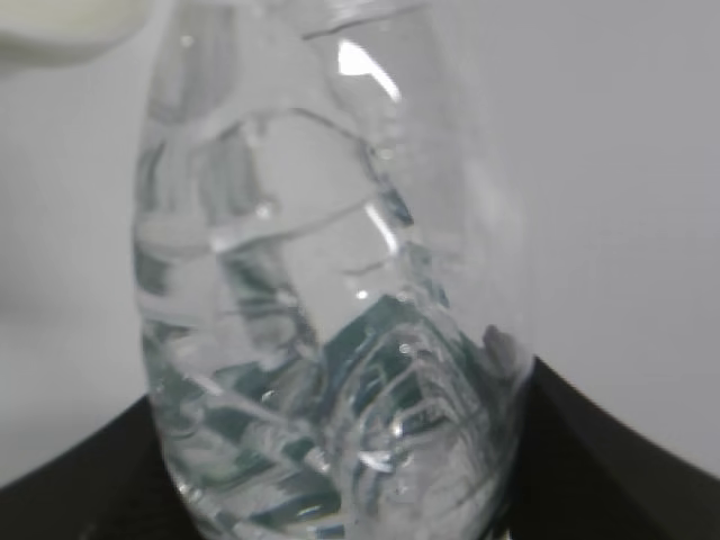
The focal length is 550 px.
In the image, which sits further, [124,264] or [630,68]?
[630,68]

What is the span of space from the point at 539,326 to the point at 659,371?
71 millimetres

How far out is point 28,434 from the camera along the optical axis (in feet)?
0.688

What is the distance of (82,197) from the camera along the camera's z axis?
258 millimetres

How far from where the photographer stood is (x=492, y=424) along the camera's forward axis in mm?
113

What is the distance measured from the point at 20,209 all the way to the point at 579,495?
9.20 inches

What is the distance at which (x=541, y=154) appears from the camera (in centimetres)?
38.0

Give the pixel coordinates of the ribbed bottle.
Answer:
(327,316)

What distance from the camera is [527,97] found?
0.392 meters

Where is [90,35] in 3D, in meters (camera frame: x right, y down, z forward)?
(-0.140, -0.110, 0.286)

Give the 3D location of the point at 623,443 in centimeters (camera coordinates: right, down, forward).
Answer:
(3.6, 2.7, 7.7)

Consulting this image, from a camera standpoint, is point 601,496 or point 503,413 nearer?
point 601,496

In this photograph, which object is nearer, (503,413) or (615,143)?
(503,413)

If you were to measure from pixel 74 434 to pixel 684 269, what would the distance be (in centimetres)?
33.2

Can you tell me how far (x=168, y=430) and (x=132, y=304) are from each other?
0.670ft

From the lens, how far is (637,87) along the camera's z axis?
36.2 centimetres

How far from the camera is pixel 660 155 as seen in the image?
348 mm

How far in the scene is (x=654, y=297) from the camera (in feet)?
1.097
